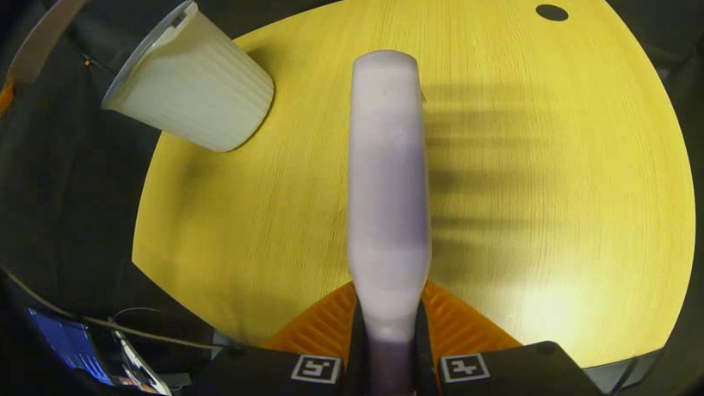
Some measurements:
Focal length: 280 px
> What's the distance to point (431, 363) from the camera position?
The distance between the lens and point (431, 363) is 74 millimeters.
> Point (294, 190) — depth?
The estimated depth of point (294, 190) from the camera is 342 millimeters.
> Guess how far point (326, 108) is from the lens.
The camera is separated from point (326, 108) by 353 millimeters.
